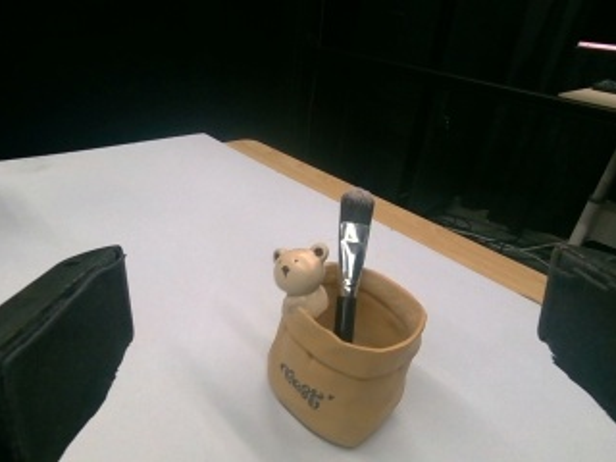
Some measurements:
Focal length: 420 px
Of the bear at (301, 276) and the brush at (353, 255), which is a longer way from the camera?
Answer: brush
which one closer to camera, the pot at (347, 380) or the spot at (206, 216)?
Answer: pot at (347, 380)
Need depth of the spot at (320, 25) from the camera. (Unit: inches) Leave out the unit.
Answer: 57.0
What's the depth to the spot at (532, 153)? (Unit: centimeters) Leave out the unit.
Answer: 187.2
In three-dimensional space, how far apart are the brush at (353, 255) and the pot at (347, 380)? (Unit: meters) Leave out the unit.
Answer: 0.075
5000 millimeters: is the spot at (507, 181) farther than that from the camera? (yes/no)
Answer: no
